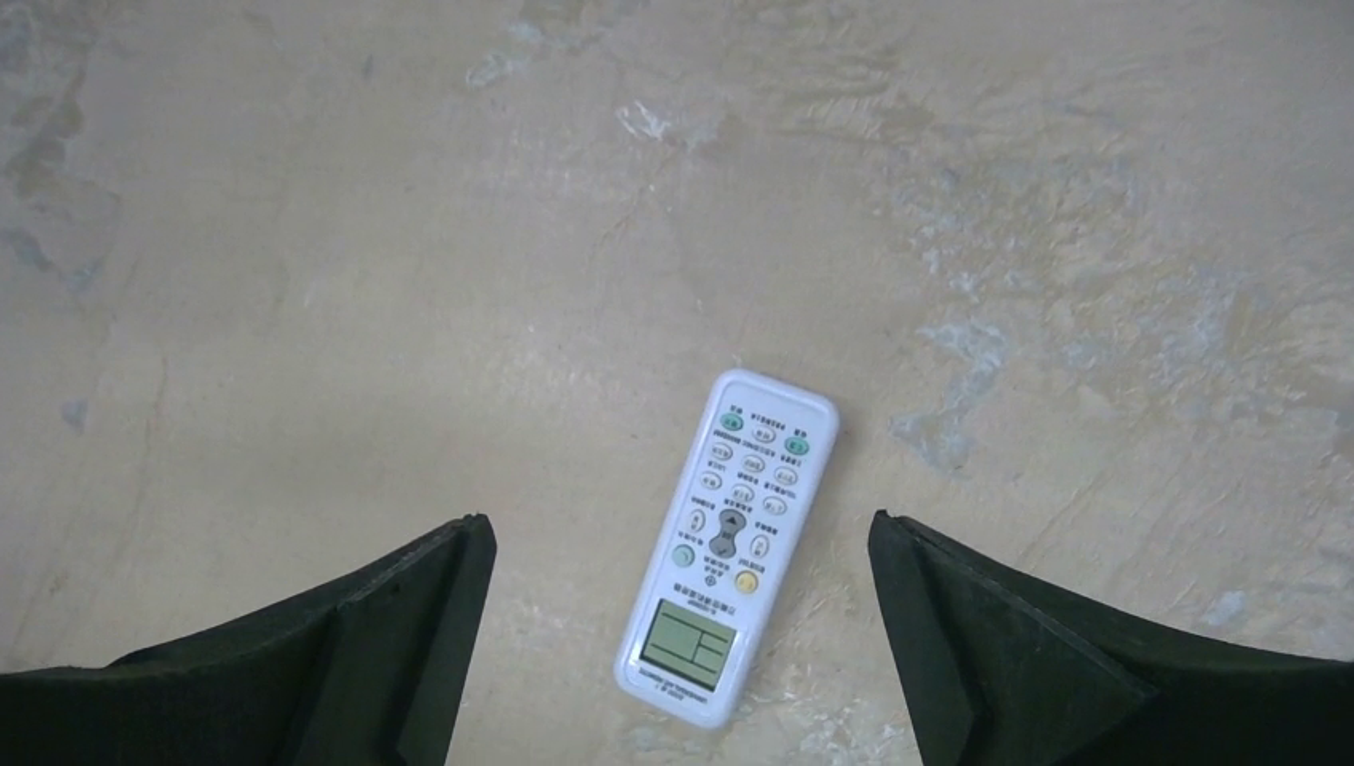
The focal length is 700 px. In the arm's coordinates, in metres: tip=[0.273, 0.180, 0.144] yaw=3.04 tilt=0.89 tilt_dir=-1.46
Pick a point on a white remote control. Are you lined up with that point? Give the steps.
White remote control: at (768, 423)
Spot straight below the gripper: (757, 480)
Gap right in the image ~ 0.004 m
Gap up in the image ~ 0.021 m
Image right, in the arm's axes = (cos(yaw), sin(yaw)) = (cos(3.04), sin(3.04)) = (-0.995, 0.101)
Image up, in the arm's axes = (-sin(yaw), cos(yaw)) = (-0.101, -0.995)
Move = gap right * image right + gap up * image up = 0.004 * (-0.995, 0.101) + 0.021 * (-0.101, -0.995) = (-0.006, -0.020) m
Goal = tip + move = (0.273, 0.180) + (-0.006, -0.020) = (0.267, 0.160) m
Length of the move = sqrt((-0.006)**2 + (-0.020)**2) = 0.021 m
Lined up (within 0.02 m)? 0.021 >= 0.02, so no
